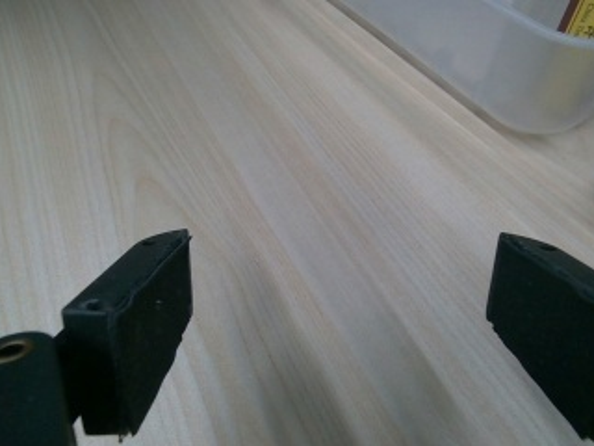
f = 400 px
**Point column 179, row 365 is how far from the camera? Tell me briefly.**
Along the camera's viewing axis, point column 179, row 365 is 12.9 cm out.

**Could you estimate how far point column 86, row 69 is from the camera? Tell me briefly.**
Point column 86, row 69 lies at roughly 21.5 cm from the camera.

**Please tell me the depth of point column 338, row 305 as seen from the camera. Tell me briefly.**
Point column 338, row 305 has a depth from the camera of 13.6 cm.

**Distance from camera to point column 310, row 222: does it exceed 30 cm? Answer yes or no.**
no

